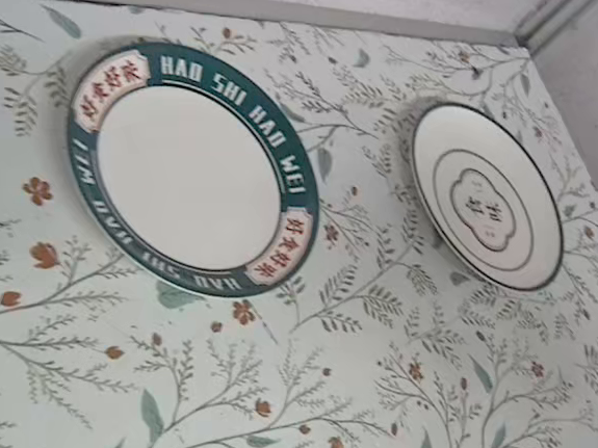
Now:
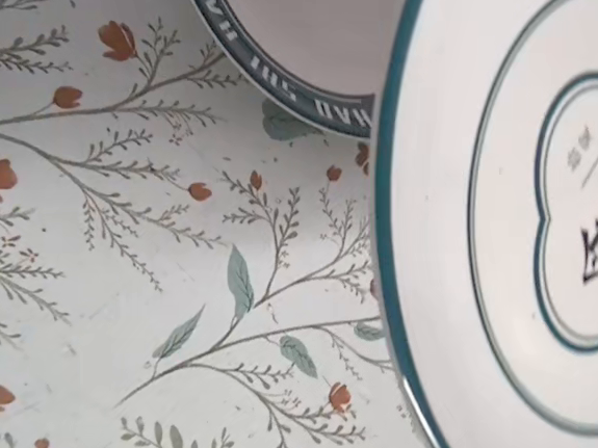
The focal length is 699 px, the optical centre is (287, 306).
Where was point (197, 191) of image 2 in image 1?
[112, 353]
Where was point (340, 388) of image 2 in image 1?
out of view
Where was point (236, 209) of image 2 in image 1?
[143, 362]
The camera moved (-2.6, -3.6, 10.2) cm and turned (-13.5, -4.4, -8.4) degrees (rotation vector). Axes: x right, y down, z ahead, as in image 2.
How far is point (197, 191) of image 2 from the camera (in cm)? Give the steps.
Same point in image 1: (112, 353)
Lens distortion: small, but non-square pixels can throw off triangulation
Estimated depth ≈ 29.1 cm
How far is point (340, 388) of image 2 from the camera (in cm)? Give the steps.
Same point in image 1: out of view, so can't triangulate
Estimated depth ≈ 31.2 cm
